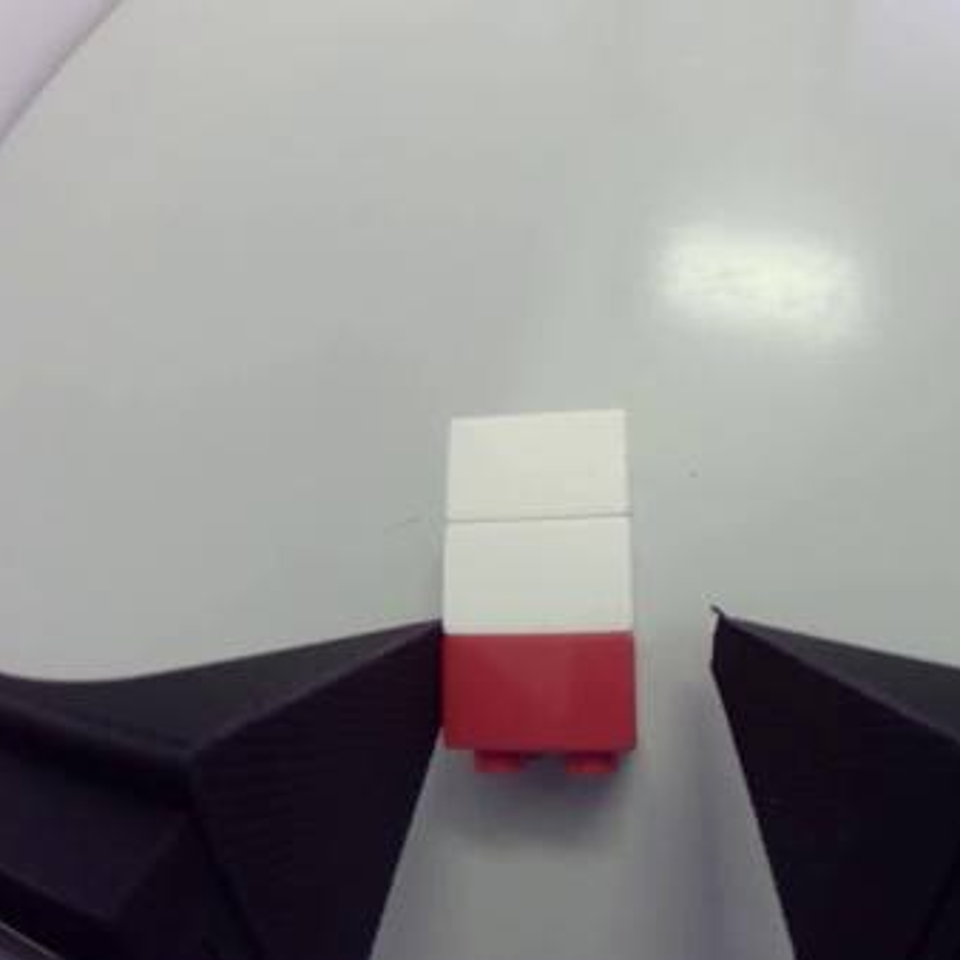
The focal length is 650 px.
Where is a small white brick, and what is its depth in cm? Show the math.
Position in the image: (538, 572)
Opposite edges: (444, 575), (631, 575)
Size in pixels = 631 - 444 = 187 px
Real size ~ 3.6 cm
Distance from the camera = focal length * real size / size in pixels = 650 * 3.6 / 187 = 12.5 cm
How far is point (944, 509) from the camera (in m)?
0.128
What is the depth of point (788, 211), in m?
0.157
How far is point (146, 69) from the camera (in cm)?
23.7
